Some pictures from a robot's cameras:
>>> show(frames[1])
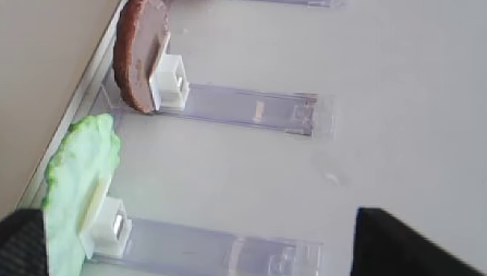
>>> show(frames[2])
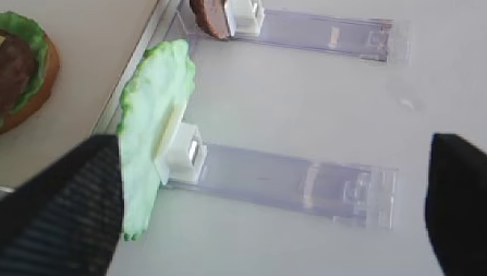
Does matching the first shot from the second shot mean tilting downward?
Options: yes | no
no
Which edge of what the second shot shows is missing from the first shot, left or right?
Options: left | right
left
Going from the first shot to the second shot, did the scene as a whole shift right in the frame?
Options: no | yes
yes
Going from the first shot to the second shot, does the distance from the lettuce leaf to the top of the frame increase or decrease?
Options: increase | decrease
decrease
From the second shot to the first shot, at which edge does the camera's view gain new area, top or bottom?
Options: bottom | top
top
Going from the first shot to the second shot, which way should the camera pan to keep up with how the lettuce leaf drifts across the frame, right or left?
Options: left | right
right
